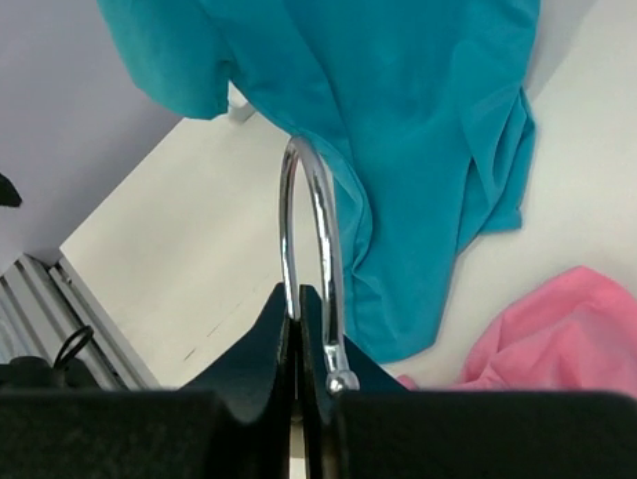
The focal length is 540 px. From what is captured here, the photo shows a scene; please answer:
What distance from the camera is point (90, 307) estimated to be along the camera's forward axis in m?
0.637

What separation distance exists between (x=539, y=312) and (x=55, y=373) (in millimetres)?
413

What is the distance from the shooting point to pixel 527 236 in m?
0.479

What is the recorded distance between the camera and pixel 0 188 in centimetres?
19.2

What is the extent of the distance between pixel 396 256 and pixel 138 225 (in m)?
0.342

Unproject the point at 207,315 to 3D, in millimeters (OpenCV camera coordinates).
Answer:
(-117, 79, 566)

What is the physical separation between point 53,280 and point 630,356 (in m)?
0.647

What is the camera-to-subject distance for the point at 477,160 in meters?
0.500

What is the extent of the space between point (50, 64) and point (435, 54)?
43.9 centimetres

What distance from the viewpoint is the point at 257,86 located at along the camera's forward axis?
0.504 metres

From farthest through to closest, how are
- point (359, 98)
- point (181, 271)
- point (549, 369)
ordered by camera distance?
point (181, 271) → point (359, 98) → point (549, 369)

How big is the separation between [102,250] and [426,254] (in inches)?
16.22

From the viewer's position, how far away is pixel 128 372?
1.871ft

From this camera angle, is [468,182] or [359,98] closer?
[468,182]

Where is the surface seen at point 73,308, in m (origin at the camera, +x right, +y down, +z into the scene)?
(-0.300, 0.084, 0.651)

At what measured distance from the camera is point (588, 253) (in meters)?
0.454

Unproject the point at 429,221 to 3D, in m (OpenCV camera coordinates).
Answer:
(0.102, -0.017, 0.502)

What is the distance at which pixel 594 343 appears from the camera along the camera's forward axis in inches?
15.63

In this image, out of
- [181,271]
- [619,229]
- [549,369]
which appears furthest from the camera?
[181,271]

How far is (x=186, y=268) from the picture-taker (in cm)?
60.7

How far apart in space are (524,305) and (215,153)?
413 mm

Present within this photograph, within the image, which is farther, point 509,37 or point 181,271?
point 181,271

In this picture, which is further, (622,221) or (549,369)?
(622,221)
